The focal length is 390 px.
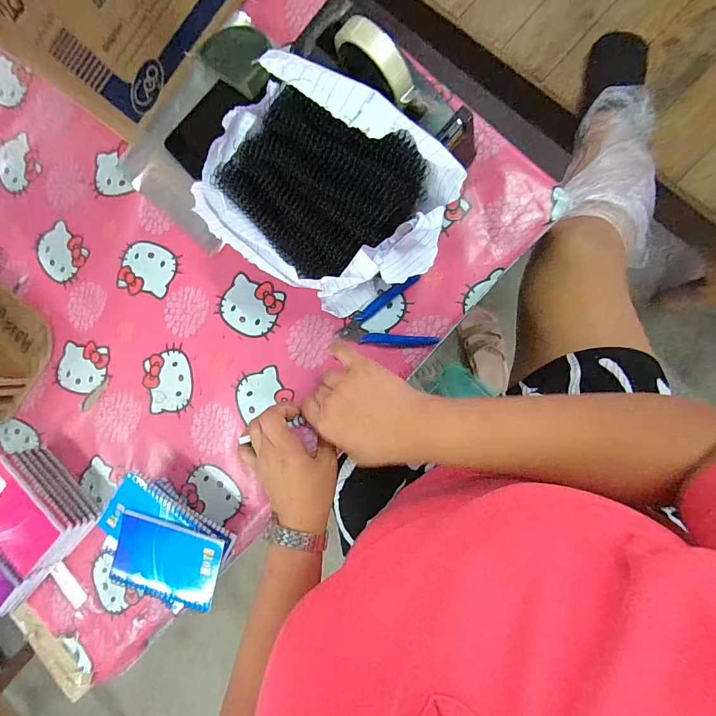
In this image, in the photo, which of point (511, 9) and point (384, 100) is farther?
point (511, 9)

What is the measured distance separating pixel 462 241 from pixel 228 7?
41.7 cm

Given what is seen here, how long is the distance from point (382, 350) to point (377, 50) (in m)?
0.296

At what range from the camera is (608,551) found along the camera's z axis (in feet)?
0.619

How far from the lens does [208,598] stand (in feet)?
1.453

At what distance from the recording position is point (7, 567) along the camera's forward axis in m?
0.493

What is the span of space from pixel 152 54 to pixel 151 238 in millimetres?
211

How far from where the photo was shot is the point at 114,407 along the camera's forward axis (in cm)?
53.2

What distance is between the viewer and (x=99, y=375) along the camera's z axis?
1.752 feet

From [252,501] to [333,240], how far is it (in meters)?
0.338

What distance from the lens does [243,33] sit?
18.89 inches

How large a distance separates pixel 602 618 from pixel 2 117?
2.864ft

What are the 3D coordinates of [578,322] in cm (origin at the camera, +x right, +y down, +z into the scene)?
(25.5, -4.1, 45.0)

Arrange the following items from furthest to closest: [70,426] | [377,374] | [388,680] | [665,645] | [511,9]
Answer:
[511,9], [70,426], [377,374], [388,680], [665,645]

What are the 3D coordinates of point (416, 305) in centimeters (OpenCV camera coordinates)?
(7.0, -6.2, 46.4)

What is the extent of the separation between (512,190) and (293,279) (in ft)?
0.882

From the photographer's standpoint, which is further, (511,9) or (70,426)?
(511,9)

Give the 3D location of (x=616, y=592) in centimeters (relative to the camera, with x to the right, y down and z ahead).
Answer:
(11.4, 10.4, 17.2)

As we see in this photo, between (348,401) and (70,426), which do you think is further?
(70,426)

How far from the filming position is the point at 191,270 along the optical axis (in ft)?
1.702

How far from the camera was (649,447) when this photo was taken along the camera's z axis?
27.4 centimetres

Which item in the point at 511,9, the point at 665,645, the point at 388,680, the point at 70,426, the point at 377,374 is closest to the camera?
the point at 665,645

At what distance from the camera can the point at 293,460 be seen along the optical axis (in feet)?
1.211
